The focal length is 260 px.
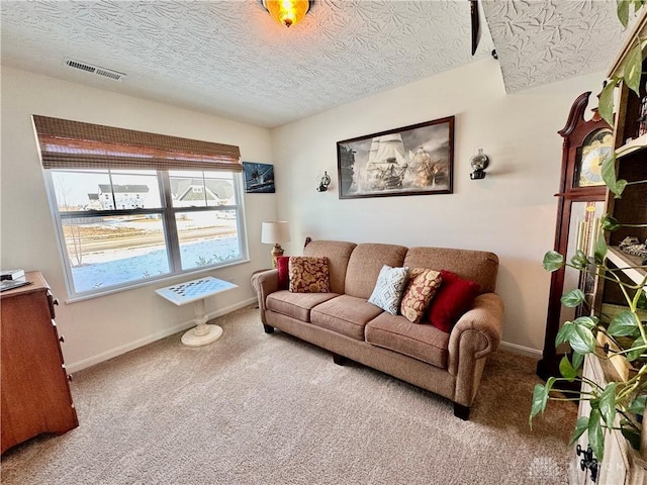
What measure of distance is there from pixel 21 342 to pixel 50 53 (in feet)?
6.21

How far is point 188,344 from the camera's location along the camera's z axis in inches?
104

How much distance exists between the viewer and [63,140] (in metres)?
2.17

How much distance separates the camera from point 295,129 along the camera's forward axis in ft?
11.5

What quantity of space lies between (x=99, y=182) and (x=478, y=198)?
3.45 meters

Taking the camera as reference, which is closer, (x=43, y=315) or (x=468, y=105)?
(x=43, y=315)

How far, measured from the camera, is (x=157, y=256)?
9.39 ft

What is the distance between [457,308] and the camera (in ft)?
5.85

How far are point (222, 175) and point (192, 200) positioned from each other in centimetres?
51

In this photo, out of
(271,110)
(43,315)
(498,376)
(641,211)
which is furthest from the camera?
(271,110)

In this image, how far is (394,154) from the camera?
8.91ft

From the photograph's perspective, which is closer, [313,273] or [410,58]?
[410,58]

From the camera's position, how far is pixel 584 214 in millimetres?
1750

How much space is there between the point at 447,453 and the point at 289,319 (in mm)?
1518

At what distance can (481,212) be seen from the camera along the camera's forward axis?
2316mm

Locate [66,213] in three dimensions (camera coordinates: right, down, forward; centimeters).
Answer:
(-222, -25, 227)

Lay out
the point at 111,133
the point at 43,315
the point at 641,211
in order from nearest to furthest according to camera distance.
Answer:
the point at 641,211 < the point at 43,315 < the point at 111,133

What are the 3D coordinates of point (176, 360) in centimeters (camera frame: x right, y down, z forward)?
(-134, 107, 240)

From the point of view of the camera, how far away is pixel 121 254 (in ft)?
8.60

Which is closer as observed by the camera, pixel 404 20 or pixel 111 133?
pixel 404 20

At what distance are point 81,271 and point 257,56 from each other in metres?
2.39

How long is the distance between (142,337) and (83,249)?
1.02 m

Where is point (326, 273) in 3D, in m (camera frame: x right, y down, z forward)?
(0.03, 0.33, 2.79)
